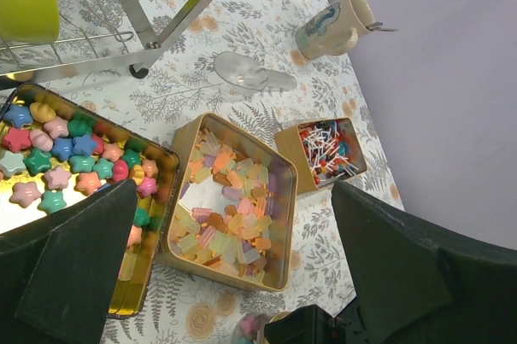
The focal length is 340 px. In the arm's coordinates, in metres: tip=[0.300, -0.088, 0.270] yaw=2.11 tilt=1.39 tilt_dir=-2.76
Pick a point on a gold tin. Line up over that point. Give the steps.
Gold tin: pixel (240, 140)
Where the gripper would land: (67, 250)
Offset right in the picture: about 0.184 m
Offset up in the picture: about 0.165 m
Picture right, in the arm's axes = (cos(yaw), sin(yaw)) = (cos(2.11), sin(2.11)) = (-0.513, 0.858)
Picture up, in the arm's axes = (-sin(yaw), cos(yaw)) = (-0.858, -0.513)
Move = offset right * picture right + offset up * picture up = 0.184 * (-0.513, 0.858) + 0.165 * (-0.858, -0.513) = (-0.236, 0.073) m
New position = tip + move = (0.300, -0.088) + (-0.236, 0.073) = (0.064, -0.015) m
Distance to move = sqrt((-0.236)^2 + 0.073^2) = 0.247 m
Lined up before the move (within 0.02 m)? 0.247 >= 0.02, so no
